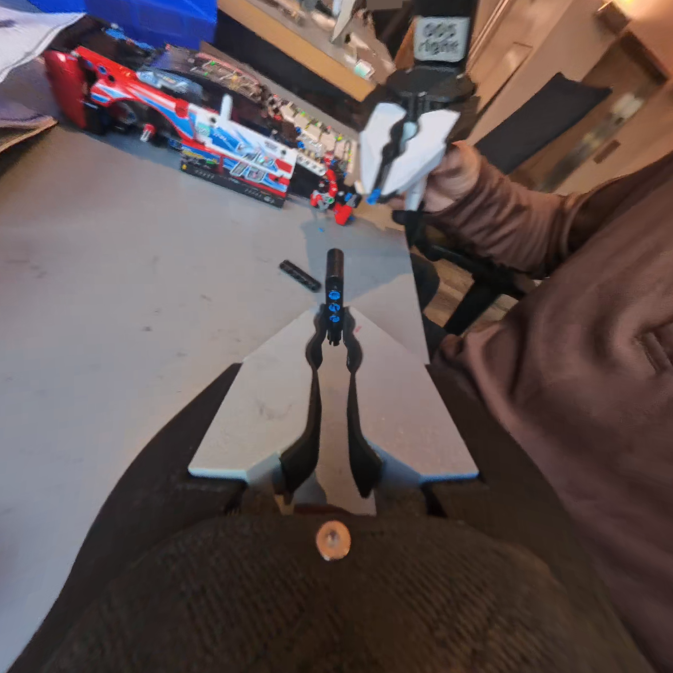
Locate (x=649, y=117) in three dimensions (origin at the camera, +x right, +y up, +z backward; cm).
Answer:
(436.4, 306.3, -408.0)

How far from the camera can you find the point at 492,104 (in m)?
4.235

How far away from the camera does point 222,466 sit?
0.065 meters

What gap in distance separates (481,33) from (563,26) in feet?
3.391

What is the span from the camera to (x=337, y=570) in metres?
0.047

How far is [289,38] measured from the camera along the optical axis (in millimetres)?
508

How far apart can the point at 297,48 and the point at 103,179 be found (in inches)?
19.87

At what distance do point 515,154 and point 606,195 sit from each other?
0.801m

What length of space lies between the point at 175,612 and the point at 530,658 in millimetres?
49

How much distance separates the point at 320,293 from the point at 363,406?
0.186 m

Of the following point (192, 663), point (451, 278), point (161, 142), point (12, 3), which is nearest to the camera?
point (192, 663)

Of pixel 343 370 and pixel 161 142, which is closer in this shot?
pixel 343 370

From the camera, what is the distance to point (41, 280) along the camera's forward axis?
15.7 centimetres

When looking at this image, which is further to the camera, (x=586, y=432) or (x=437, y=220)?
(x=437, y=220)

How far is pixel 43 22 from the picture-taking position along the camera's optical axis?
0.222m

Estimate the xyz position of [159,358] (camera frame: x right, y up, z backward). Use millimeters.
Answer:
(-98, -12, -162)

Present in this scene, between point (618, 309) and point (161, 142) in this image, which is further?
point (161, 142)

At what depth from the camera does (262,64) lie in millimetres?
571

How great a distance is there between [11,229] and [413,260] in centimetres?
89.3

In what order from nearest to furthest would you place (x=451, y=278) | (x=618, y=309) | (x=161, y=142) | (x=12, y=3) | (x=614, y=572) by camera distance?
(x=614, y=572) → (x=618, y=309) → (x=161, y=142) → (x=12, y=3) → (x=451, y=278)

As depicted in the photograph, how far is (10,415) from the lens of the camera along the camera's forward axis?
12.1 cm

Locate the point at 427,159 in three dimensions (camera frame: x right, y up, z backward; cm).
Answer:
(6.4, 12.4, -20.4)

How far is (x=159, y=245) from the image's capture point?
207 mm
